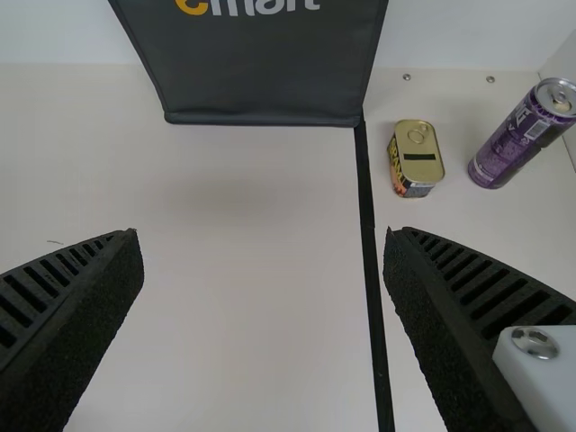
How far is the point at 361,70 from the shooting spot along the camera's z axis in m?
0.451

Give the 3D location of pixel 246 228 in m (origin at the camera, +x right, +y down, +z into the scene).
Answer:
(-0.056, 0.016, 0.469)

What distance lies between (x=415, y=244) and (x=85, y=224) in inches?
18.87

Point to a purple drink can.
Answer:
[523,135]

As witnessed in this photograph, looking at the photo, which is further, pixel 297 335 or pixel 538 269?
pixel 538 269

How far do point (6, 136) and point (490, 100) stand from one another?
29.77 inches

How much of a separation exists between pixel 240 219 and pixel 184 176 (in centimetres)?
10.6

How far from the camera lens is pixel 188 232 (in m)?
0.465

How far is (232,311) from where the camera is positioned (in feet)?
1.388

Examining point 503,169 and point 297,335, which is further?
point 503,169

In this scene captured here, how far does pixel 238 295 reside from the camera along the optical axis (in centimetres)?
43.2

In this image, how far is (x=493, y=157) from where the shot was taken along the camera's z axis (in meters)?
0.450

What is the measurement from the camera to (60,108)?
55.1 centimetres

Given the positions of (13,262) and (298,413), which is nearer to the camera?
(298,413)

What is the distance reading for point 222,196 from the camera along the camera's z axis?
0.488 meters

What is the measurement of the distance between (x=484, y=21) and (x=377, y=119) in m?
0.207

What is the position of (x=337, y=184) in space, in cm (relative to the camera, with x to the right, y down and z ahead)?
(6.9, -4.3, 49.8)

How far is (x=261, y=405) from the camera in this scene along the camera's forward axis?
382 mm
